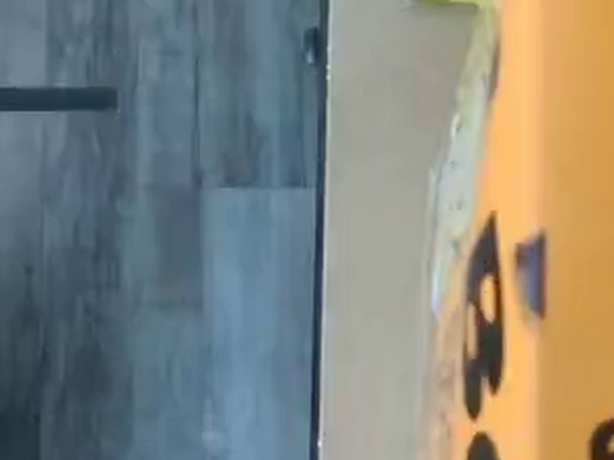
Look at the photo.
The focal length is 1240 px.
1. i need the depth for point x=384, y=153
273 mm.
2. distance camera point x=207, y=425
968 mm.
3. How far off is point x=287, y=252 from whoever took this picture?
997 mm.
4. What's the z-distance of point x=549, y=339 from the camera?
115 mm.
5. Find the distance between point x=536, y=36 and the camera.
122 mm.
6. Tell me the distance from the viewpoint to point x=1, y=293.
994 mm.
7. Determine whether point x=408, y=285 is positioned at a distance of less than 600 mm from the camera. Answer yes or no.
Yes.
